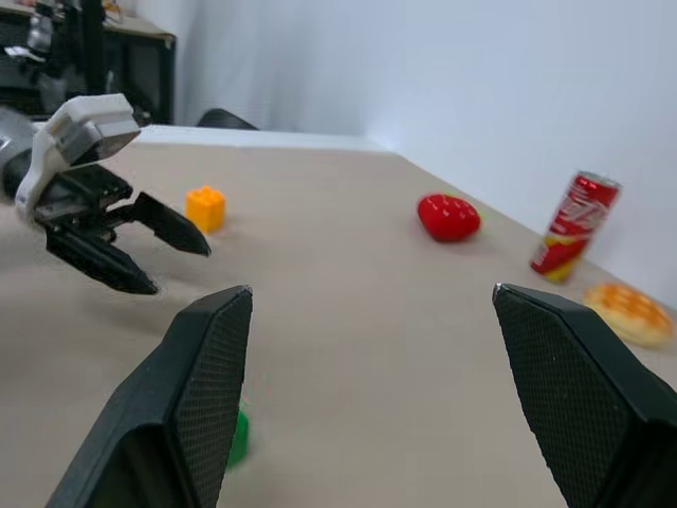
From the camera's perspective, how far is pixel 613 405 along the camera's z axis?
0.06 meters

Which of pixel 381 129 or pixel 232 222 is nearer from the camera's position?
pixel 232 222

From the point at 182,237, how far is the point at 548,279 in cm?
46.3

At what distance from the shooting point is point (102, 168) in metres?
0.32

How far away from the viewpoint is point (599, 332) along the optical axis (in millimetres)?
71

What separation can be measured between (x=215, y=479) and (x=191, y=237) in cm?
29.8

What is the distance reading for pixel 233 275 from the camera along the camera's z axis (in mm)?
399

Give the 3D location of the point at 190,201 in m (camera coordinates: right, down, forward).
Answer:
(-0.153, -0.056, 0.445)

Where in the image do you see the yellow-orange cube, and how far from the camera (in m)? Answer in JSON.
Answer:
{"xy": [204, 206], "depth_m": 0.441}

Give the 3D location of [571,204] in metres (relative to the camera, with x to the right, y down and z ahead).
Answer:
(0.296, -0.062, 0.526)

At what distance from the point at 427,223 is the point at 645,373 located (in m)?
0.53

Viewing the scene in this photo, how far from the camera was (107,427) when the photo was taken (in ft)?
0.19

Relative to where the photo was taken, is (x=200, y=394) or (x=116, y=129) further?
(x=116, y=129)

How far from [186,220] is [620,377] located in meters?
0.33

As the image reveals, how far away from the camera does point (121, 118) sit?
279 millimetres

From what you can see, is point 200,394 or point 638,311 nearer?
point 200,394

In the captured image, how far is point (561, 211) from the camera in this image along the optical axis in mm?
539

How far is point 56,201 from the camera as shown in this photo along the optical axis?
0.28 meters
